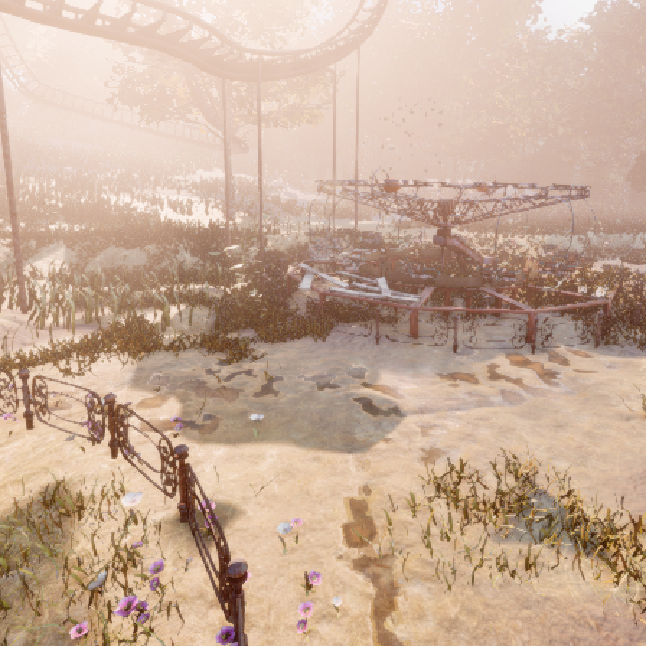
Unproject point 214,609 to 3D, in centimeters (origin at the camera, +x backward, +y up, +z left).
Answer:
(-483, -266, 100)

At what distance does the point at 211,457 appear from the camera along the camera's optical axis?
731 cm

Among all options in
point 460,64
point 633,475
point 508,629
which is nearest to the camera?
point 508,629

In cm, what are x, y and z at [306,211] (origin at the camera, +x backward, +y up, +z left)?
(-4335, 1085, 145)

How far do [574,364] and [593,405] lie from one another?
242cm

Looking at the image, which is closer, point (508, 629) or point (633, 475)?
point (508, 629)

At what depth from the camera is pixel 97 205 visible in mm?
30271

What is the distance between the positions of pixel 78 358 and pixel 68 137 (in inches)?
2926

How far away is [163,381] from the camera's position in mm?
10065

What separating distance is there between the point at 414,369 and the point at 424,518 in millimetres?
4883

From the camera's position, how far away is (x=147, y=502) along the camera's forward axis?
20.8 ft

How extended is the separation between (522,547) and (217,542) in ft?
11.0

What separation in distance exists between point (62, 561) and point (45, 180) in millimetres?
39504

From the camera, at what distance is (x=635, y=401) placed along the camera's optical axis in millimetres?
8568

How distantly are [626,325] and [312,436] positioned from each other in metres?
9.94

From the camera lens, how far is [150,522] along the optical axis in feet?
19.7

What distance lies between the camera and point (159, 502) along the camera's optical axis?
6.33m

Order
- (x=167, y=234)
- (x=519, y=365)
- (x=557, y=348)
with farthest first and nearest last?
(x=167, y=234) → (x=557, y=348) → (x=519, y=365)

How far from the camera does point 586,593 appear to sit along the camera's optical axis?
15.8ft

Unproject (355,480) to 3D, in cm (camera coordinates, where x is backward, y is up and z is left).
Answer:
(-672, -215, -49)

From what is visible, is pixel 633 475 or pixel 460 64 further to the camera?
pixel 460 64

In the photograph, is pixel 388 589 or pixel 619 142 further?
pixel 619 142

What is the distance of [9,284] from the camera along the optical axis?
54.1 feet
